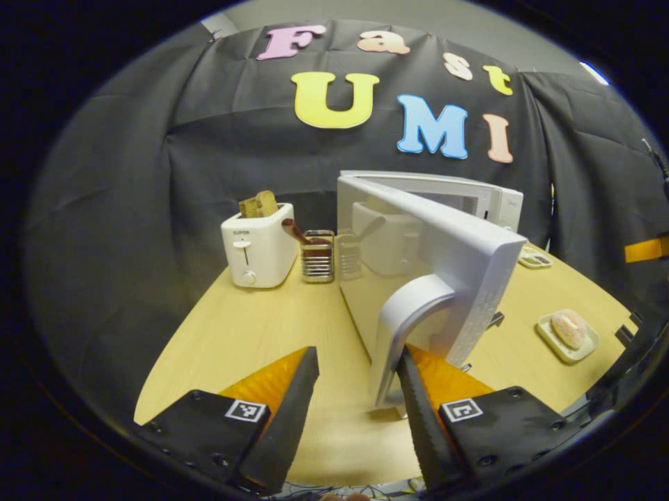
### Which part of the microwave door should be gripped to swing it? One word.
Handle

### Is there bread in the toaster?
Yes, there is bread sticking out of the toaster.

### How far away does point (196,238) sit from the point where this was shot? No need to be exact. Answer in a sentence.
The camera is 76 centimetres from point (196,238).

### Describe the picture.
A fisheye view shows a two-fingered gripper at the handle of an open white microwave on a wooden table, with a toaster, a metal holder and a small plate of food nearby, and colorful letters on a black curtain behind.

